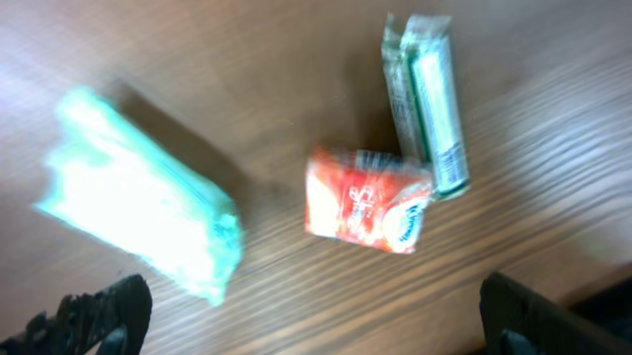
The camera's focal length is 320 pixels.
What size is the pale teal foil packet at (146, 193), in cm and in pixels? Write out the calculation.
Physical size ≈ 12.4 cm
Opposite edges: (59, 145), (240, 246)
Size in the image = √((240 − 59)² + (246 − 145)²) = 207 px
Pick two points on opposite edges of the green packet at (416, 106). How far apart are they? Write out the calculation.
Physical size ≈ 3.8 cm
Opposite edges: (392, 109), (456, 102)
Size in the image = √((456 − 392)² + (109 − 102)²) = 64 px
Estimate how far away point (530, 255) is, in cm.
27.0
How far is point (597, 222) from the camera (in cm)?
26.6
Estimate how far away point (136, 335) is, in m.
0.087
